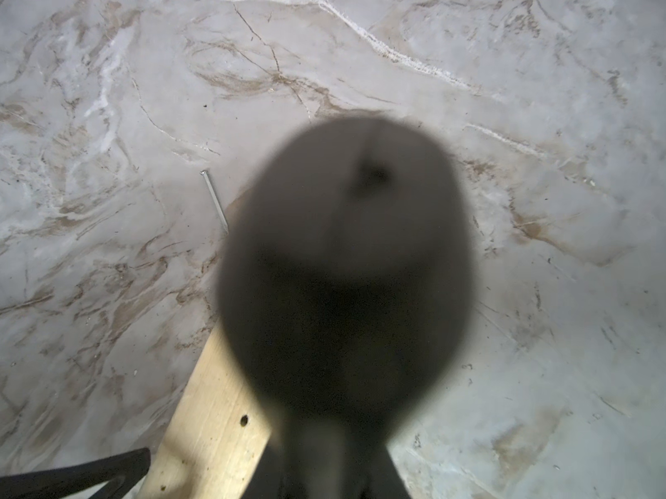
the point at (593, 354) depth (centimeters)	20
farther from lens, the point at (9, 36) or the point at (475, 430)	point at (9, 36)
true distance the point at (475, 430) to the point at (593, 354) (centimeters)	10
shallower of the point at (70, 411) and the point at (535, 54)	point at (70, 411)
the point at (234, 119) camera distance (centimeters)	26
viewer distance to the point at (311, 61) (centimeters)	27
